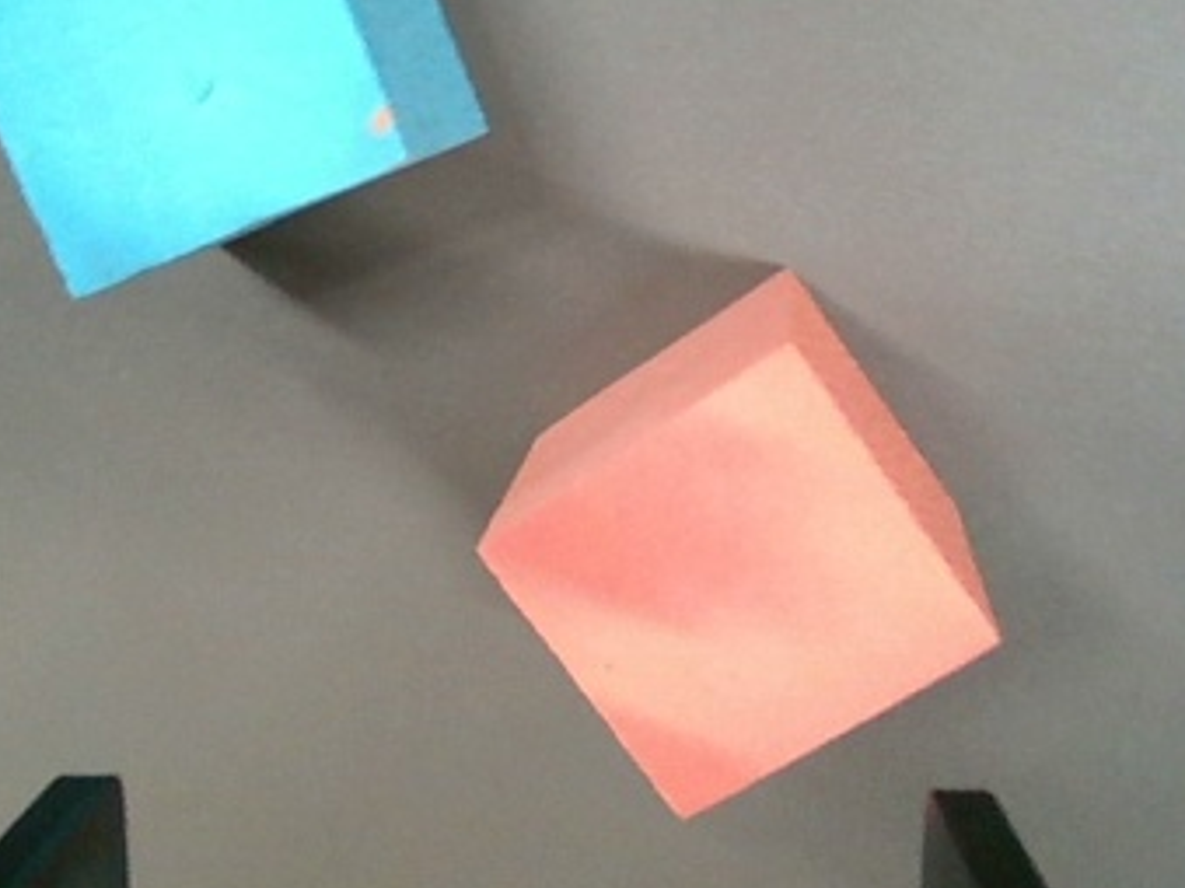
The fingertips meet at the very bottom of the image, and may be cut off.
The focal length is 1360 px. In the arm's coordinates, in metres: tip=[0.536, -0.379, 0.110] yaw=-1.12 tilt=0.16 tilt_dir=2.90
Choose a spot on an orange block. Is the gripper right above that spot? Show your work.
Orange block: pixel (728, 540)
Going straight down, the gripper lands at: (581, 663)
Error right in the picture ≈ 0.024 m
Error up in the picture ≈ 0.022 m
Picture right, in the arm's axes = (cos(yaw), sin(yaw)) = (cos(-1.12), sin(-1.12)) = (0.436, -0.900)
Picture up, in the arm's axes = (-sin(yaw), cos(yaw)) = (0.900, 0.436)
Move = error right × picture right + error up × picture up = 0.024 × (0.436, -0.900) + 0.022 × (0.900, 0.436) = (0.030, -0.012) m
New position = tip + move = (0.536, -0.379) + (0.030, -0.012) = (0.566, -0.391) m
Length of the move = √(0.030² + (-0.012)²) = 0.032 m
Lined up (within 0.02 m)? 0.032 ≥ 0.02, so no
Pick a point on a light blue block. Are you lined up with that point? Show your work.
Light blue block: pixel (200, 33)
Going straight down, the gripper lands at: (581, 663)
Error right in the picture ≈ -0.055 m
Error up in the picture ≈ 0.100 m
Picture right, in the arm's axes = (cos(yaw), sin(yaw)) = (cos(-1.12), sin(-1.12)) = (0.436, -0.900)
Picture up, in the arm's axes = (-sin(yaw), cos(yaw)) = (0.900, 0.436)
Move = error right × picture right + error up × picture up = -0.055 × (0.436, -0.900) + 0.100 × (0.900, 0.436) = (0.066, 0.093) m
New position = tip + move = (0.536, -0.379) + (0.066, 0.093) = (0.602, -0.286) m
Length of the move = √(0.066² + 0.093²) = 0.114 m
Lined up (within 0.02 m)? 0.114 ≥ 0.02, so no
